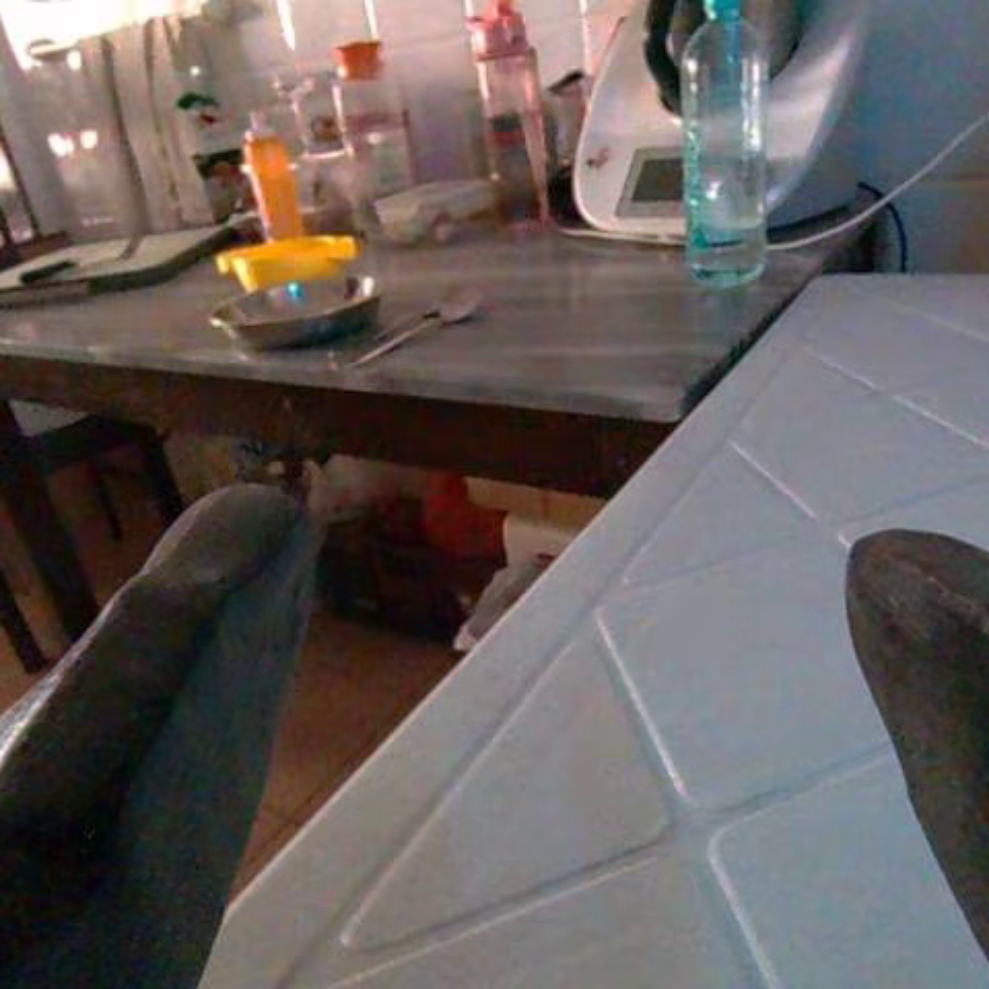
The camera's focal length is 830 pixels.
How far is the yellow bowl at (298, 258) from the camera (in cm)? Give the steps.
True span ~ 13.2 cm
Opposite edges: (224, 273), (356, 248)
Span in pixels = sqrt((356 - 224)**2 + (273 - 248)**2) = 134 px
Depth = focal length * true span / span in pixels = 830 * 13.2 / 134 = 81.8 cm
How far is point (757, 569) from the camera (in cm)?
31.0
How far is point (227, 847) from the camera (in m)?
0.076
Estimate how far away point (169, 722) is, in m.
0.063
